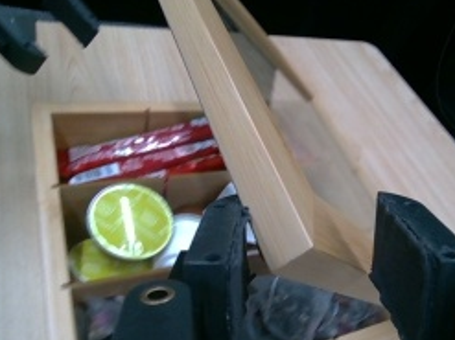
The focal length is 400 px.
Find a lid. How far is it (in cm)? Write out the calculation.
Location: (129, 212)
Opposite edges: (87, 222), (172, 222)
Span in pixels = 172 - 87 = 85 px
Physical span ≈ 5.2 cm
Distance from the camera = focal length × physical span / span in pixels = 400 × 5.2 / 85 = 24.5 cm
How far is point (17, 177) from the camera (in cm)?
32.4
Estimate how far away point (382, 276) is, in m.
0.097
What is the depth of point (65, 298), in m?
0.207
